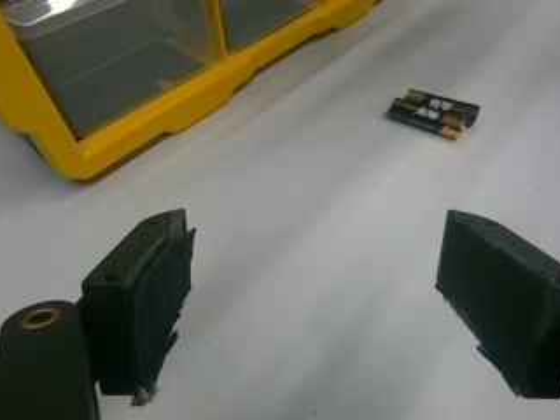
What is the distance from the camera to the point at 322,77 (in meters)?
0.305

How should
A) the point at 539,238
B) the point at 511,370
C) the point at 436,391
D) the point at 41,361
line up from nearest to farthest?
the point at 41,361, the point at 511,370, the point at 436,391, the point at 539,238

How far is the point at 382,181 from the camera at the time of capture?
0.235 meters

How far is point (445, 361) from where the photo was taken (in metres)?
0.167

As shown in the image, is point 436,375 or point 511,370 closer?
point 511,370

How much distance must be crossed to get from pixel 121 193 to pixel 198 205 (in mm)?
51

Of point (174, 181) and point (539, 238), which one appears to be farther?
point (174, 181)

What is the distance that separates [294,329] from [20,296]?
14.3 cm

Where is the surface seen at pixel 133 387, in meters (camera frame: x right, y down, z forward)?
(-0.026, 0.032, 0.068)

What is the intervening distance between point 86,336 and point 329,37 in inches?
13.41

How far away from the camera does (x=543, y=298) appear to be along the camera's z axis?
0.068 m

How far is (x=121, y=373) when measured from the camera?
0.222 feet

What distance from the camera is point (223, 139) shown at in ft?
0.869

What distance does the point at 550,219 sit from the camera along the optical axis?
0.212m

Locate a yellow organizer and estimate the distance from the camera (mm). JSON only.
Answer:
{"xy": [121, 146], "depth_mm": 239}

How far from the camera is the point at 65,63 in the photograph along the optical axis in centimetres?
19.5

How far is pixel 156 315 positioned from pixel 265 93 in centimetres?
24.6

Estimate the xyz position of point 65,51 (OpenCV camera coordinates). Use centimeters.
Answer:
(-10.9, -8.0, 19.2)
